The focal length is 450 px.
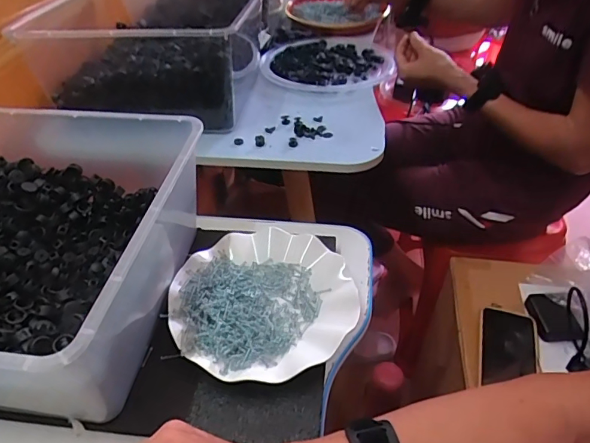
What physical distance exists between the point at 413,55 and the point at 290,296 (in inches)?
18.84

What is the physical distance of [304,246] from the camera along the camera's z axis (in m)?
0.514

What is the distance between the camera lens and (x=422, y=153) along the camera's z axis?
2.856 ft

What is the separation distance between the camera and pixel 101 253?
0.499 m

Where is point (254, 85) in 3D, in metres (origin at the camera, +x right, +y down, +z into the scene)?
(-0.068, -0.228, 0.757)

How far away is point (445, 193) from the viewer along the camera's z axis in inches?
32.01

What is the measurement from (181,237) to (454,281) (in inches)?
18.07

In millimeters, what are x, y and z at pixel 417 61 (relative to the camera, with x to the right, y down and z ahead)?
(194, -253, 714)

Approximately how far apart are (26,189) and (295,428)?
0.394 metres

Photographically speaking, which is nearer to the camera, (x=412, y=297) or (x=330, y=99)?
(x=330, y=99)

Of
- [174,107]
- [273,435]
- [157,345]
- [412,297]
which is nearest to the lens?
[273,435]

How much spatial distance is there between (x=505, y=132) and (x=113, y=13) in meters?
0.718

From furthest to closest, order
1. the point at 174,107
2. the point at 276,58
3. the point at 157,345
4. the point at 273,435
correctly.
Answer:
the point at 276,58 → the point at 174,107 → the point at 157,345 → the point at 273,435

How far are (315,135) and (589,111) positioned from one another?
0.362 m

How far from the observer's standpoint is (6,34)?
55.7 cm

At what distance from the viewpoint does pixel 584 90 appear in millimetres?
589

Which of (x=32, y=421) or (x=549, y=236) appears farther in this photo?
(x=549, y=236)

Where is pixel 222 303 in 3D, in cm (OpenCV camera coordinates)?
(-7.1, 8.0, 44.2)

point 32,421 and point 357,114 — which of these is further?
point 357,114

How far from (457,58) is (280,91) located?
157.8 centimetres

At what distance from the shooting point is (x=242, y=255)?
0.508 metres

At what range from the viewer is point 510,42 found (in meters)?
0.734

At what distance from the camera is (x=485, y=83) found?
66.3 centimetres
